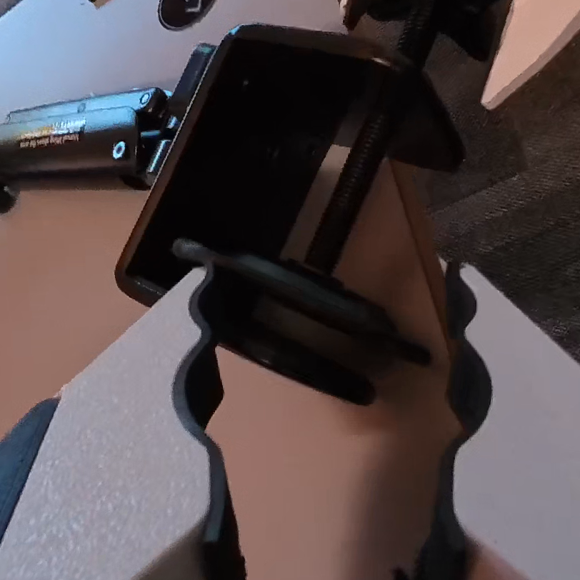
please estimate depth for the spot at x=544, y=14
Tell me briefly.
Depth: 14.4 cm.
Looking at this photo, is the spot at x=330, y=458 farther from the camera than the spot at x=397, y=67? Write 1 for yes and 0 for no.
1
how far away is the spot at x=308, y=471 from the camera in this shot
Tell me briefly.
Around 18.4 cm.
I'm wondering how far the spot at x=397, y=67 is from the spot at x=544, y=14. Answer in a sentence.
It comes to 4.1 cm.
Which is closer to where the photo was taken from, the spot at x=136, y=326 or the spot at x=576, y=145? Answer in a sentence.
Pretty sure it's the spot at x=136, y=326.
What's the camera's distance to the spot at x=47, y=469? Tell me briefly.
Roughly 8.0 cm from the viewpoint.
